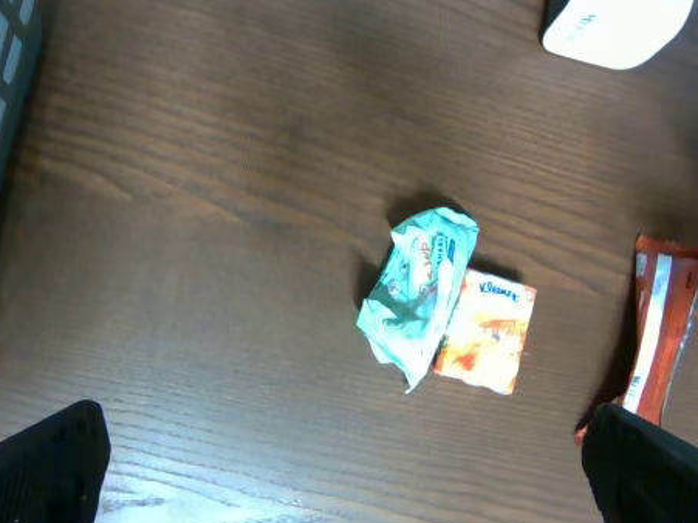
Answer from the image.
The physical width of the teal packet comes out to 0.048 meters.
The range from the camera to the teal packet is 0.307 meters.
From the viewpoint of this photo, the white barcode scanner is 0.344 meters away.
